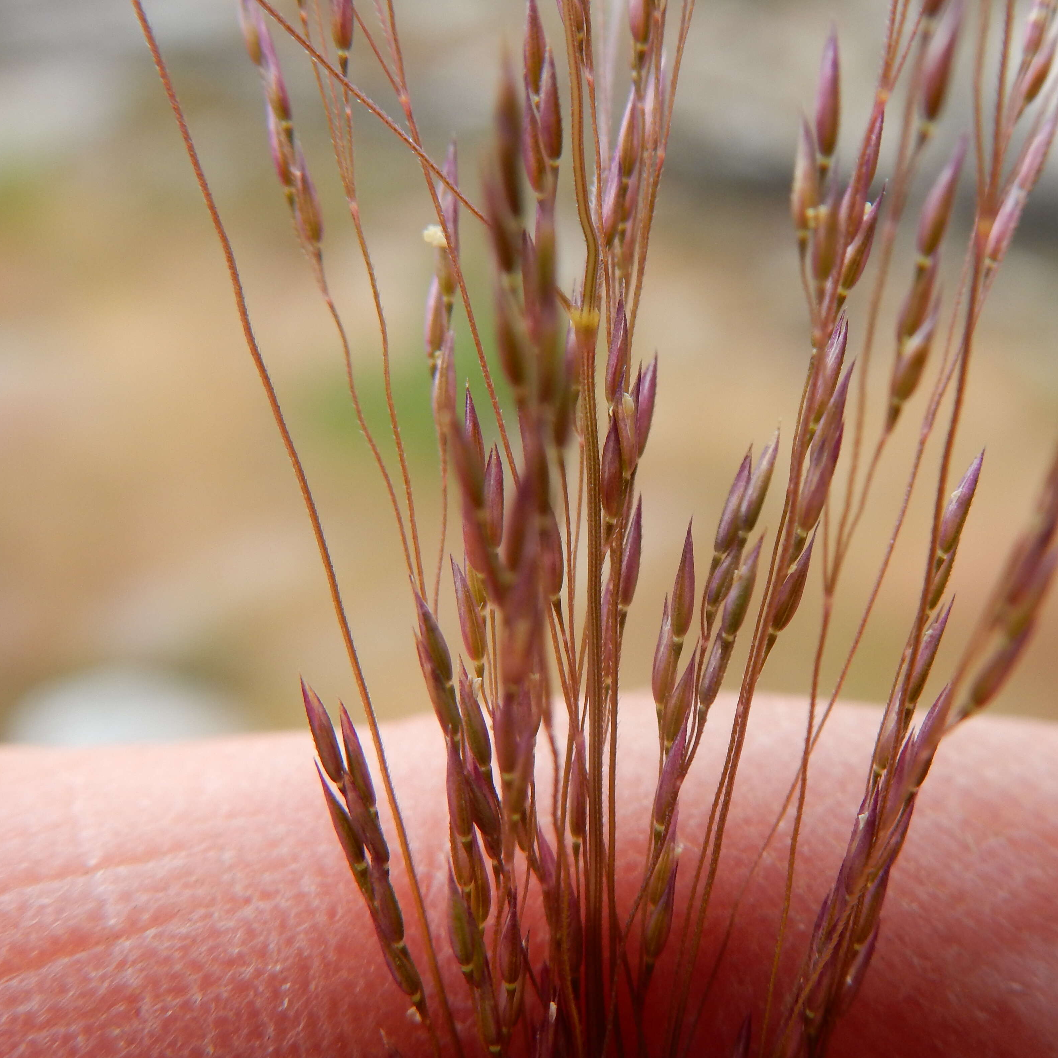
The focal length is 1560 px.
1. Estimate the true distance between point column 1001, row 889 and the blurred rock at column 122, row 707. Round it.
Close to 15 inches.
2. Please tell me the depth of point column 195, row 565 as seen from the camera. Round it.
Looks like 24 inches.
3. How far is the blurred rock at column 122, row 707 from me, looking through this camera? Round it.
That's 22 inches.
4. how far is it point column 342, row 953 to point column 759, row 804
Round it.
They're about 3 inches apart.
